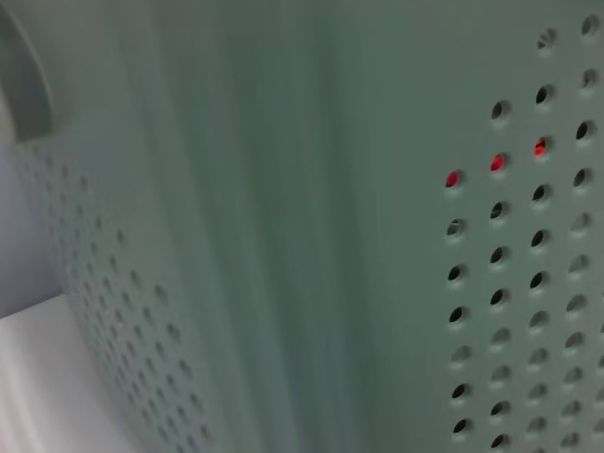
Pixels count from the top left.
which nearer pixel x=186, y=66 or pixel x=596, y=284 ... pixel x=186, y=66
depth of pixel x=436, y=449 ... 16.9 centimeters
less depth (pixel x=17, y=345 vs pixel x=527, y=385) ... pixel x=527, y=385
pixel x=213, y=418 camera range ... 17.5 centimeters
measured depth of pixel x=557, y=356 ... 17.6 centimeters
point-to-point distance pixel x=527, y=385–pixel x=17, y=345 ... 23.8 centimeters
